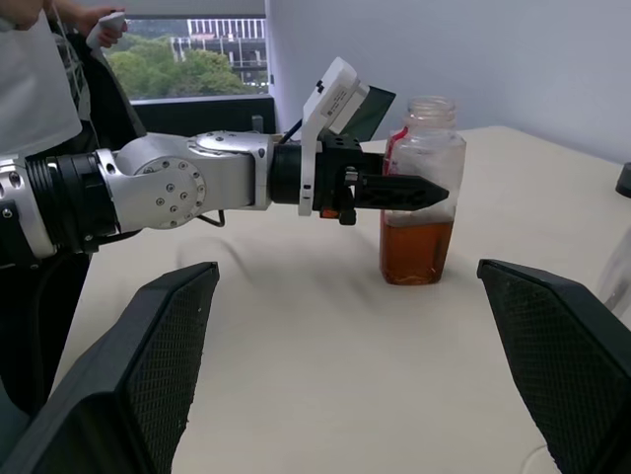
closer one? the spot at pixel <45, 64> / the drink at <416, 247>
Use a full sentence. Comparing the spot at pixel <45, 64> and the drink at <416, 247>, the smaller distance from the camera belongs to the drink at <416, 247>.
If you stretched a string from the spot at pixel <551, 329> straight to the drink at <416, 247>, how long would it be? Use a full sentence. The distance of the spot at pixel <551, 329> from the drink at <416, 247> is about 27.7cm.
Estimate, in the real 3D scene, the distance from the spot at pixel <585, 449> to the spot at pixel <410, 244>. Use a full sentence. The real-world distance between the spot at pixel <585, 449> and the spot at pixel <410, 244> is approximately 28.4cm.
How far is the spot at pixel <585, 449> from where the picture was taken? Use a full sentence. The spot at pixel <585, 449> appears at a camera distance of 6.5cm.
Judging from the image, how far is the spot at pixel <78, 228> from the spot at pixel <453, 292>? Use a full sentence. Taking depth into account, the spot at pixel <78, 228> and the spot at pixel <453, 292> are 31.4cm apart.
